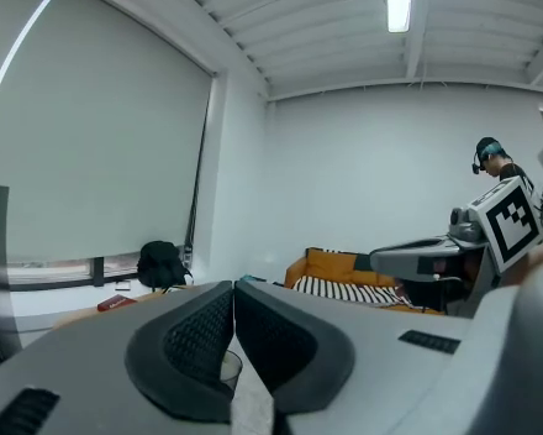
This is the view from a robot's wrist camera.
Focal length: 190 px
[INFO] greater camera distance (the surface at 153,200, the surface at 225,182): the surface at 225,182
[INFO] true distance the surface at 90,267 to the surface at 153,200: 0.70 m
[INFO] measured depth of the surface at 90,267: 0.91 m
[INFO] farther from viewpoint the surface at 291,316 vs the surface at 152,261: the surface at 152,261
